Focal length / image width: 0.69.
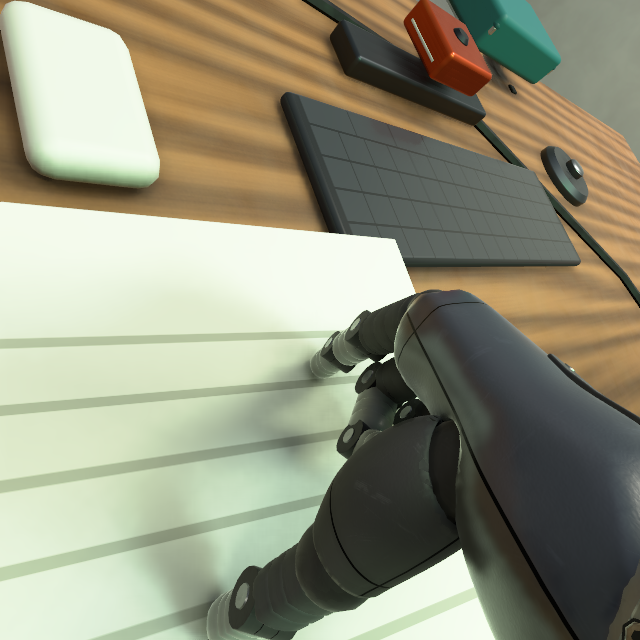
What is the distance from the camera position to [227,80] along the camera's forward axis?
34.7 centimetres

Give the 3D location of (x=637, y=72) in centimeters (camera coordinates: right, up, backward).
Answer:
(208.5, 162.5, -297.0)

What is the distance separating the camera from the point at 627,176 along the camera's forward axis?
3.996 feet

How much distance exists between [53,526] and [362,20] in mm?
609

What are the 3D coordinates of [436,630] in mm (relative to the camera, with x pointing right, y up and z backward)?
(48, -129, -188)

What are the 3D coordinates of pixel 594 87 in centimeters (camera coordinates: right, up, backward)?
(191.6, 162.3, -315.7)

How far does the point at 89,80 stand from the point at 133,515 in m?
0.216

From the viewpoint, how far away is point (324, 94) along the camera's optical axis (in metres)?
0.427

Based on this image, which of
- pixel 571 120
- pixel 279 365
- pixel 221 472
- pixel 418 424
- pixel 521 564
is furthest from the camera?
pixel 571 120

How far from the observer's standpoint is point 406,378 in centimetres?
12.5

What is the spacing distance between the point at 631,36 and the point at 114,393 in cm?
399.6

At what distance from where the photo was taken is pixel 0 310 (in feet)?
0.579

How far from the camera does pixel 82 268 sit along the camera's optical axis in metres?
0.199

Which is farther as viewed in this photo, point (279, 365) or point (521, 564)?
point (279, 365)

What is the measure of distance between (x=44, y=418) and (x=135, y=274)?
0.073m

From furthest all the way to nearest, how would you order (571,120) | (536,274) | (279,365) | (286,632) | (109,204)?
1. (571,120)
2. (536,274)
3. (109,204)
4. (279,365)
5. (286,632)

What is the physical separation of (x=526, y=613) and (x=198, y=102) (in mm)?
339

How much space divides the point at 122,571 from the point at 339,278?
0.174m

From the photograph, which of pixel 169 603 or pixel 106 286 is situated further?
pixel 106 286

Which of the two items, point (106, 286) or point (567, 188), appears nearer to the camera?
point (106, 286)

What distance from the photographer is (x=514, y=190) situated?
0.594 meters

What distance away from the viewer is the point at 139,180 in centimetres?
24.3

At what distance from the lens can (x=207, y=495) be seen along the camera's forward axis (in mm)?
176
